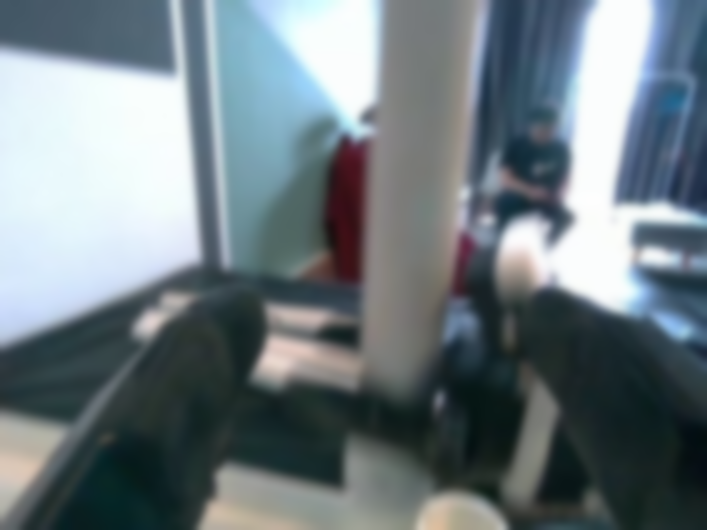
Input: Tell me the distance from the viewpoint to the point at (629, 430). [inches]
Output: Looks like 2.7 inches.
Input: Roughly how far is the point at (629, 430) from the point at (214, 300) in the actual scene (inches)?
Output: That's roughly 3.0 inches.
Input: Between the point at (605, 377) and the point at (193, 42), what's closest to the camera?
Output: Pretty sure it's the point at (605, 377).
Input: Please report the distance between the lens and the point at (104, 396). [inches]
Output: Its depth is about 2.5 inches.
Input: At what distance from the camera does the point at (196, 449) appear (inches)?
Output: 2.6 inches from the camera.
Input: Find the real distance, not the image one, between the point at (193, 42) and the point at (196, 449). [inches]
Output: Around 37.9 inches.
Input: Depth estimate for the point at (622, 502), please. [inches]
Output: Looks like 2.7 inches.
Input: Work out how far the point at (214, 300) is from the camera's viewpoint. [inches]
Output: Depth: 3.5 inches.
